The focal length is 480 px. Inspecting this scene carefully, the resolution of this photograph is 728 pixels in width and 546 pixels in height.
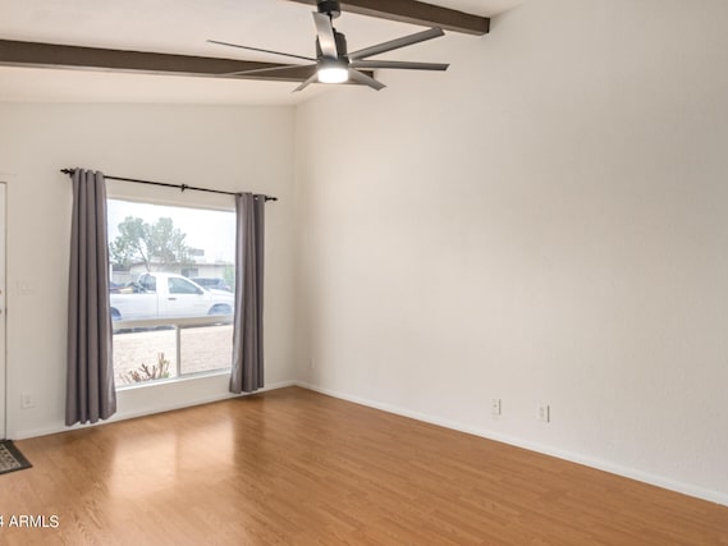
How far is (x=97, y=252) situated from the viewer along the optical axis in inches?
174

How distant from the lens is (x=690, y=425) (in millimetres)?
3027

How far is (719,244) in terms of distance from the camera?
2.93 meters

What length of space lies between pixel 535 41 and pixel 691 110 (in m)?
1.34

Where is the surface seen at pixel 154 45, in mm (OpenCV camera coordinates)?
(-1556, -1692, 3653)

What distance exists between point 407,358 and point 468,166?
1.94m

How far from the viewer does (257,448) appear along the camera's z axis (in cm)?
393

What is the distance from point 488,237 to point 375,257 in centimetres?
140

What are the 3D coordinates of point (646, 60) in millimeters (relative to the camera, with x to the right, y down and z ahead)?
(1908, -1433, 3214)

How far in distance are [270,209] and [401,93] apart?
82.6 inches

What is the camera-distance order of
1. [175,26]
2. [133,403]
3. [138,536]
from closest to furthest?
[138,536] → [175,26] → [133,403]

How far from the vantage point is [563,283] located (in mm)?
3648

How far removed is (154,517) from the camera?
2.82 m

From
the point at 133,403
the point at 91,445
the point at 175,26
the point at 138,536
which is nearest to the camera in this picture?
the point at 138,536

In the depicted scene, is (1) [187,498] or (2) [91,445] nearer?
(1) [187,498]

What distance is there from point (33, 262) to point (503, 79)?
427cm

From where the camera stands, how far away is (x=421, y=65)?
10.2ft

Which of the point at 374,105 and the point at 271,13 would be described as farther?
the point at 374,105

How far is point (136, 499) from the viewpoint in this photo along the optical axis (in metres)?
3.05

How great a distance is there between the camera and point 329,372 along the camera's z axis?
5679mm

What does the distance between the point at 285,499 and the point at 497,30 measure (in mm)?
3965

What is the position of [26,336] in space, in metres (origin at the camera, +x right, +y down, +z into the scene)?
(-2.86, 0.54, 4.20)
